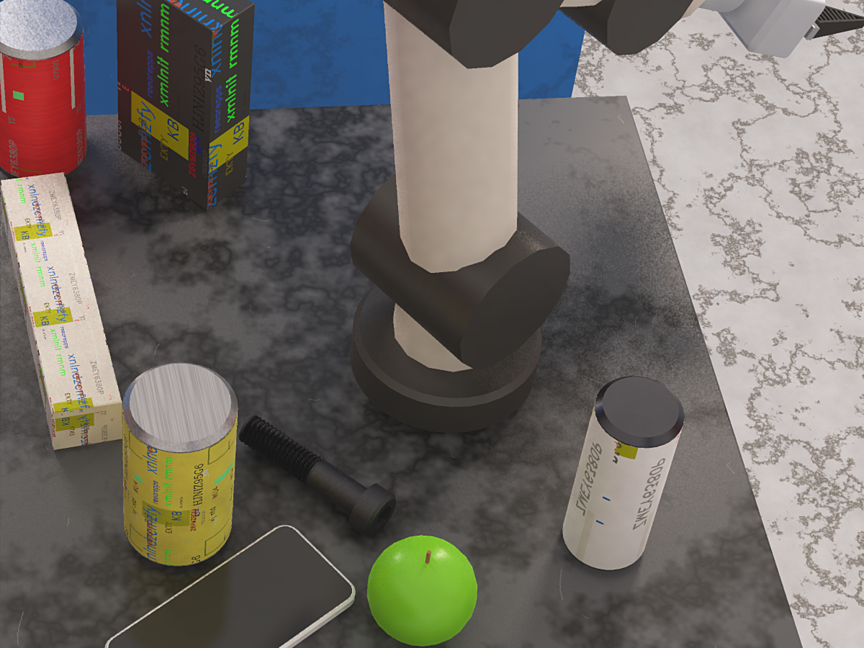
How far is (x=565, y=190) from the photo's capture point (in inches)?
59.97

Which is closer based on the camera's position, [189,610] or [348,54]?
[189,610]

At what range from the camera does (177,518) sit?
1233 millimetres

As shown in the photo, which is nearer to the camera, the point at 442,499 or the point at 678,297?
the point at 442,499

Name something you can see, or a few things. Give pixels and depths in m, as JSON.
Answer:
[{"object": "box", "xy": [60, 312], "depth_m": 1.349}, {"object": "bolt", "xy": [322, 477], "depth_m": 1.302}]

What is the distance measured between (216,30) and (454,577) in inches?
15.38

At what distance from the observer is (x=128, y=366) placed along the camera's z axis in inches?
54.11

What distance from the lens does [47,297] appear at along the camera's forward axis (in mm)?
1355

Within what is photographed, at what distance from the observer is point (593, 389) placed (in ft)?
4.601

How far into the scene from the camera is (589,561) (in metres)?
1.299

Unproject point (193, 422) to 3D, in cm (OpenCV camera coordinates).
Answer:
(-13.6, 5.6, 119.6)

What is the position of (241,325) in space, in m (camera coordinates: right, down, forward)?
(-0.128, 0.001, 1.408)

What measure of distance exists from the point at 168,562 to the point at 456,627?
0.181 meters

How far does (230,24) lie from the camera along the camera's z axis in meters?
1.360

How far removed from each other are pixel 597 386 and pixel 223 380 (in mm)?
296

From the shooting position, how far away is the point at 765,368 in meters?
2.622

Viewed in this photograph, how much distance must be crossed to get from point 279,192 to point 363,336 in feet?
0.572

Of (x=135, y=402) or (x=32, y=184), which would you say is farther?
(x=32, y=184)
